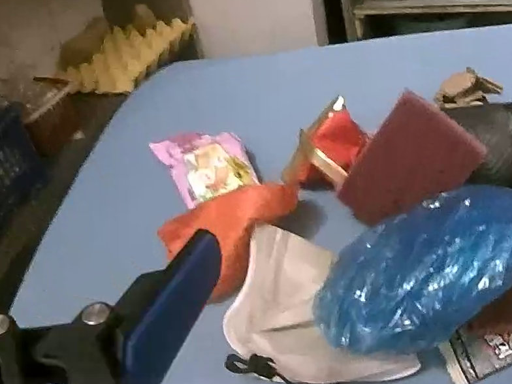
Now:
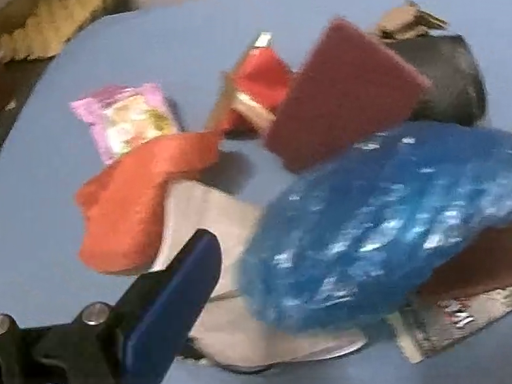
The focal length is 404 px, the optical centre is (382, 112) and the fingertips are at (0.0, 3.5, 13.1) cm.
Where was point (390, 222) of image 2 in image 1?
[450, 268]
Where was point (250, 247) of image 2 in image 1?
[326, 285]
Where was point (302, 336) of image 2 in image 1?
[368, 358]
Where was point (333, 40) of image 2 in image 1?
[402, 112]
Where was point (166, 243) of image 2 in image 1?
[248, 277]
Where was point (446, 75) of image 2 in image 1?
[500, 141]
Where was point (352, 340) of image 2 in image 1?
[409, 365]
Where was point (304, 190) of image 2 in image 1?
[375, 239]
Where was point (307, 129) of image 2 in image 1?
[379, 187]
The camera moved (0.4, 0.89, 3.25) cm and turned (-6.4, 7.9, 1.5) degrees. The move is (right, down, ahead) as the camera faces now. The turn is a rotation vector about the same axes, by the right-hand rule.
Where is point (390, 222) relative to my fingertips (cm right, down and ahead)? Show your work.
In image 1: (450, 268)
Lens distortion: too large to triangulate
Depth by eye ≈ 11.8 cm
Right of the camera = (x − centre x) × depth / focal length = (390 − 382) × 11.8 / 404 = 0.2 cm
Down from the camera = (y − centre y) × depth / focal length = (222 − 112) × 11.8 / 404 = 3.2 cm
Offset = (right, down, depth) − fingertips = (0.2, 3.2, 11.8) − (0.0, 3.5, 13.1) = (0.2, -0.3, -1.3) cm
Between the fingers? yes
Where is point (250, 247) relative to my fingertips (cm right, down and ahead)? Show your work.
In image 1: (326, 285)
Lens distortion: too large to triangulate
Depth by eye ≈ 14.4 cm
Right of the camera ≈ -5.1 cm
Down from the camera ≈ 5.2 cm
Offset = (right, down, depth) − fingertips = (-5.1, 5.2, 14.4) − (0.0, 3.5, 13.1) = (-5.1, 1.7, 1.3) cm
Between the fingers? no
